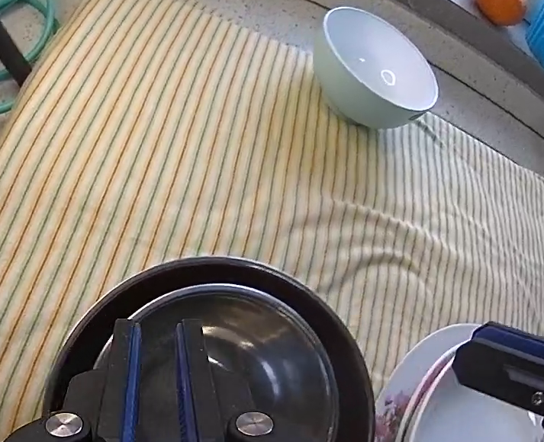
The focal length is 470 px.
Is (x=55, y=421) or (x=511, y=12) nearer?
(x=55, y=421)

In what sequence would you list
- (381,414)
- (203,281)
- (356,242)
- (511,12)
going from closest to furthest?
1. (203,281)
2. (381,414)
3. (356,242)
4. (511,12)

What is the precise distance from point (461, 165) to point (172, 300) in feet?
1.11

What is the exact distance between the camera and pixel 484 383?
0.515 feet

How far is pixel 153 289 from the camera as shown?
0.603 ft

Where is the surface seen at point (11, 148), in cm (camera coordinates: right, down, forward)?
(-15.4, -4.4, 24.6)

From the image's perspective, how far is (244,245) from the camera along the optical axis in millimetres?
290

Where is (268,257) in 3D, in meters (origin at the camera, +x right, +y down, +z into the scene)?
(-0.002, 0.023, 0.294)

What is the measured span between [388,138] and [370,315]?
0.533 feet

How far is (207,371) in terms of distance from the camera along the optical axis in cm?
9.7

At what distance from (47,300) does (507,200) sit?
42.7 cm

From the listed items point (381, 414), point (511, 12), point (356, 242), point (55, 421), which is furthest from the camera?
point (511, 12)

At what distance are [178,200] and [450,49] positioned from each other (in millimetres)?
424

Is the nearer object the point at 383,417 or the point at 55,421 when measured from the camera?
the point at 55,421

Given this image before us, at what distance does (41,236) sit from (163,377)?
118 millimetres

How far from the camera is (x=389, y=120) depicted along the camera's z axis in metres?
0.34

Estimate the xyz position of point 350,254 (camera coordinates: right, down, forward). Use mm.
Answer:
(55, 23, 320)

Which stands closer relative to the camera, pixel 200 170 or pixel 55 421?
pixel 55 421

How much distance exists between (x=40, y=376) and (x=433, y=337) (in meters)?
0.24

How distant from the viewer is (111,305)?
17.3 centimetres

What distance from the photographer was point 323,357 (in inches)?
8.10

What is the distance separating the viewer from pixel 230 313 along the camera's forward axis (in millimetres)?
201

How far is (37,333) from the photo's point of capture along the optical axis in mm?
218
